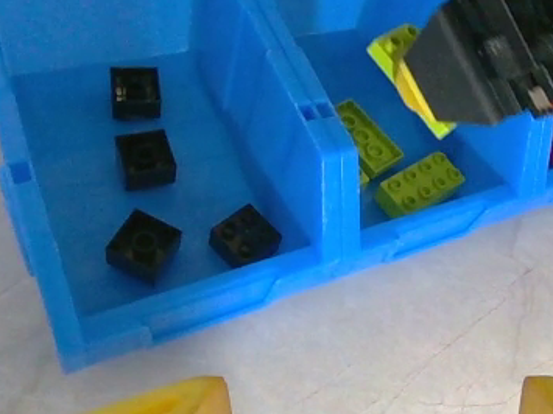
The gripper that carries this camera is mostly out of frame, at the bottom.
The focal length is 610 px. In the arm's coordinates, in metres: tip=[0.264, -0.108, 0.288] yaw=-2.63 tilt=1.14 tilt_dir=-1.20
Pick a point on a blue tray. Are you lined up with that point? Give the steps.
Blue tray: pixel (178, 308)
Where the gripper would land, going straight down: below the image
Offset right in the image ≈ -0.038 m
Offset up in the image ≈ 0.112 m
Image right, in the arm's axes = (cos(yaw), sin(yaw)) = (cos(-2.63), sin(-2.63)) = (-0.872, -0.490)
Image up, in the arm's axes = (-sin(yaw), cos(yaw)) = (0.490, -0.872)
Move = offset right * image right + offset up * image up = -0.038 * (-0.872, -0.490) + 0.112 * (0.490, -0.872) = (0.088, -0.079) m
Target = tip + move = (0.264, -0.108) + (0.088, -0.079) = (0.352, -0.187) m
Distance to move = sqrt(0.088^2 + (-0.079)^2) = 0.118 m
Lined up (within 0.02 m)? 0.118 >= 0.02, so no
